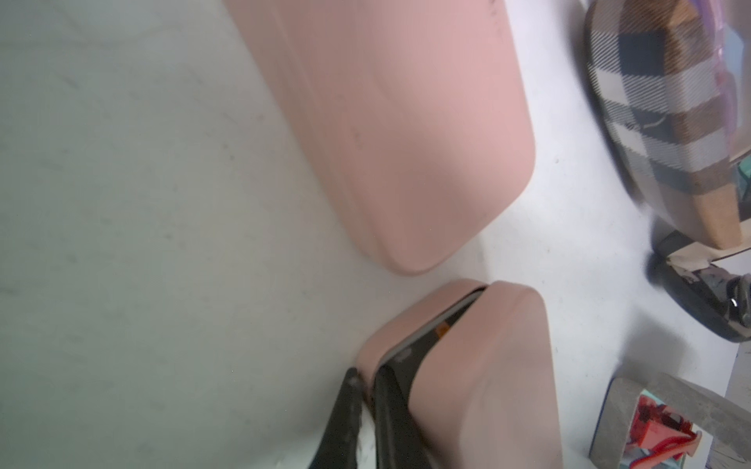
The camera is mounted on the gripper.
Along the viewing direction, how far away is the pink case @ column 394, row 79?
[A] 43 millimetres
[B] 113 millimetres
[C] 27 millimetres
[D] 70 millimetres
D
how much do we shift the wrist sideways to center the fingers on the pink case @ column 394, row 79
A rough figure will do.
6 millimetres right
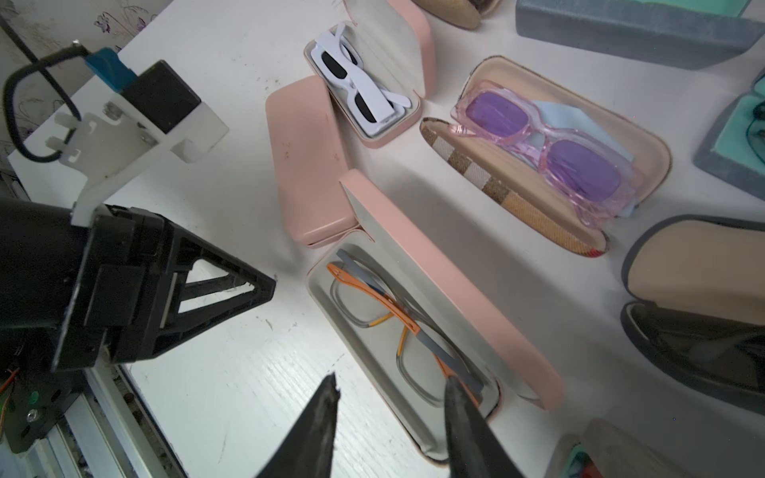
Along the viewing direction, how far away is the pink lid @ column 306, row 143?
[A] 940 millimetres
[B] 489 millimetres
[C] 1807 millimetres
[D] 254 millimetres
D
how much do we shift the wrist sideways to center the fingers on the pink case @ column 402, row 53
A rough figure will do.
16 millimetres right
